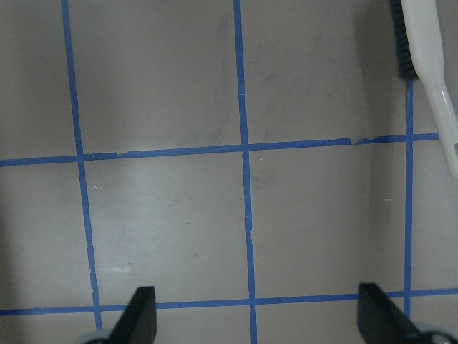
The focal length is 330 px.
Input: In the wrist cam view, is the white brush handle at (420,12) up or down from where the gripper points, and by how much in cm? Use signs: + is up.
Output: 23.1
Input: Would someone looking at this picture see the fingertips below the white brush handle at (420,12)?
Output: yes
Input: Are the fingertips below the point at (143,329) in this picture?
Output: no
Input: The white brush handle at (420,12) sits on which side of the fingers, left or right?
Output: right
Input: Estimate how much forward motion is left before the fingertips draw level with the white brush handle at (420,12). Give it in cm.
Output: 26.6
